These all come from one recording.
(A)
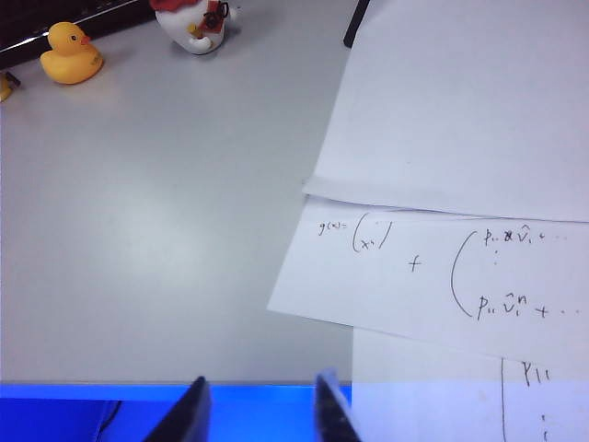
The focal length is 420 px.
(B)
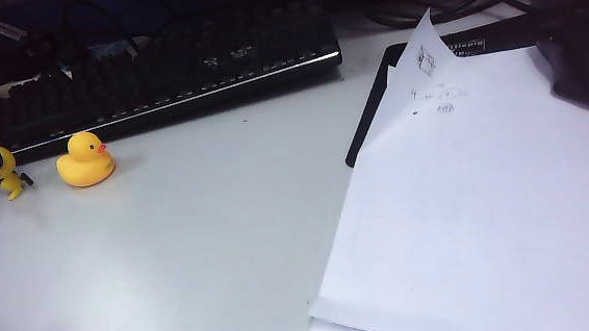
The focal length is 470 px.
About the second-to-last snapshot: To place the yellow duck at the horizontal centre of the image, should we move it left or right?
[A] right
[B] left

[A]

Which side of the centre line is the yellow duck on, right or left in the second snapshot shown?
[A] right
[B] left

[B]

